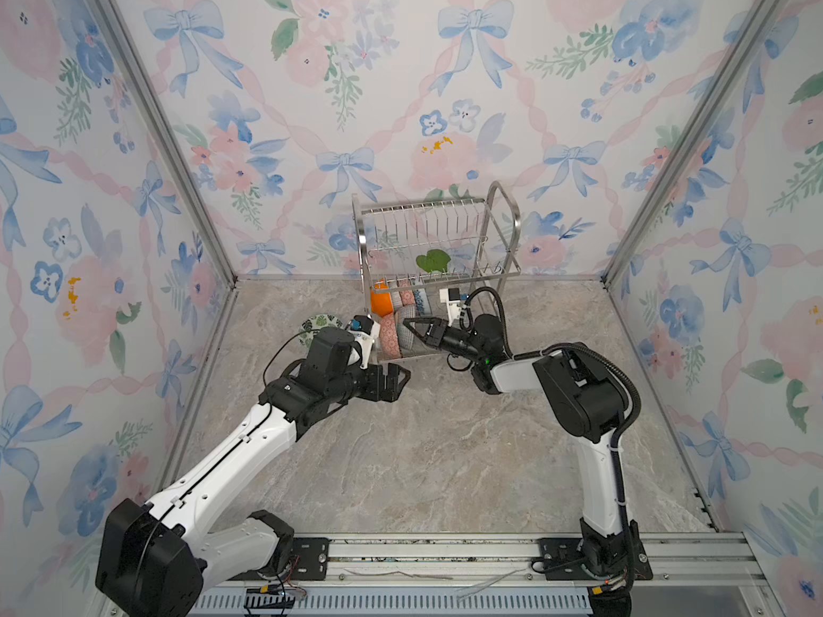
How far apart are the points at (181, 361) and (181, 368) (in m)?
0.017
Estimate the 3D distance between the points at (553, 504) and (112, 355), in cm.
91.9
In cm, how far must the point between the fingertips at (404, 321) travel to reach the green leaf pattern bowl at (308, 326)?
28.6
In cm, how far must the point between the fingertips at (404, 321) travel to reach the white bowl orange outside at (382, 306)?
10.5
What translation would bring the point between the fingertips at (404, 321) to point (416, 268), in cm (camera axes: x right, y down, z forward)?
2.6, -11.7, -5.2
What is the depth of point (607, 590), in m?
0.722
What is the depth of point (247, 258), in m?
1.214
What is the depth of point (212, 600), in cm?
71.5
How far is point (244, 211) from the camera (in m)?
1.089
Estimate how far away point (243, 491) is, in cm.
44.1
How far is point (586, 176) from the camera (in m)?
1.010
